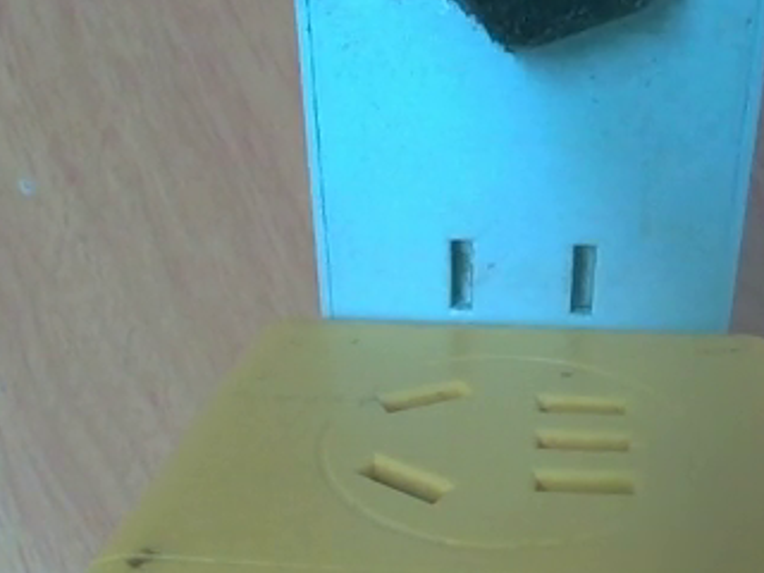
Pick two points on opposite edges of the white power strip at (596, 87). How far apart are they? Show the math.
True size ≈ 4.8 cm
Endpoints: (306, 87), (762, 87)
Apparent size = 762 - 306 = 456 px
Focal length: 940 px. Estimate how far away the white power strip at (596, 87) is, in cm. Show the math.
Distance = focal length · true size / apparent size = 940 · 4.8 / 456 = 9.9 cm
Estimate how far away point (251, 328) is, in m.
0.22
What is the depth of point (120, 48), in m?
0.22
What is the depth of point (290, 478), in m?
0.08
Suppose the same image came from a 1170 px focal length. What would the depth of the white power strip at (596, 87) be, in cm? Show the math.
Distance = focal length · true size / apparent size = 1170 · 4.8 / 456 = 12.3 cm
